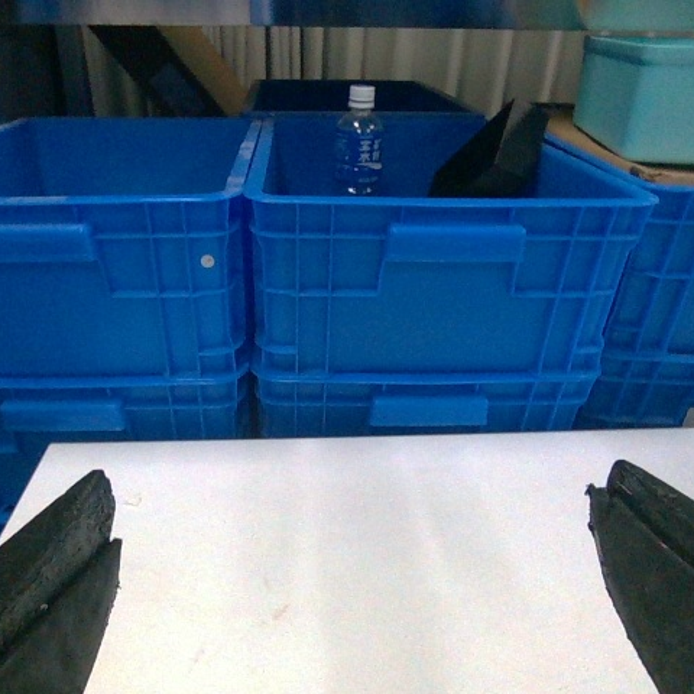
The blue crate located at (42, 246) sits 15 inches from the gripper's fingertips.
